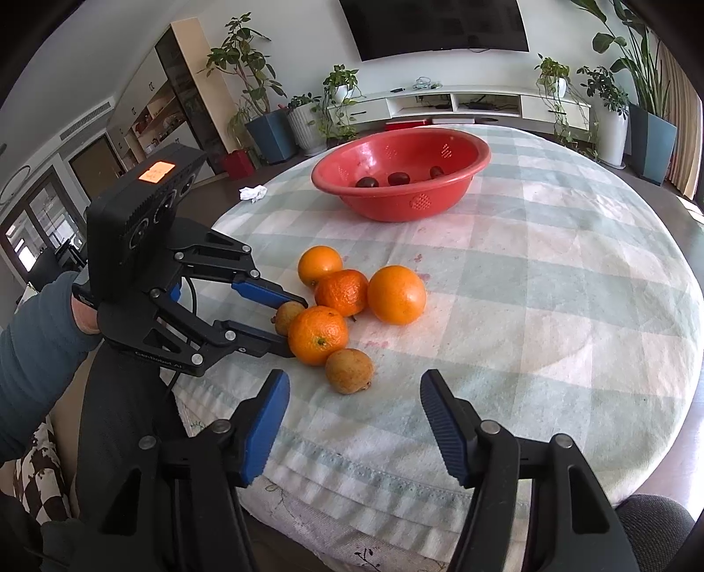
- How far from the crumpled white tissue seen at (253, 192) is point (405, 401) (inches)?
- 16.4 inches
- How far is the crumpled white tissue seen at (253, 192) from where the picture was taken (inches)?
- 16.2 inches
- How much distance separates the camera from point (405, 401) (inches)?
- 5.6 inches
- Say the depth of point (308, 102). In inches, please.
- 71.8 inches
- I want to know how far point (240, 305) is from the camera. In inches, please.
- 9.6 inches
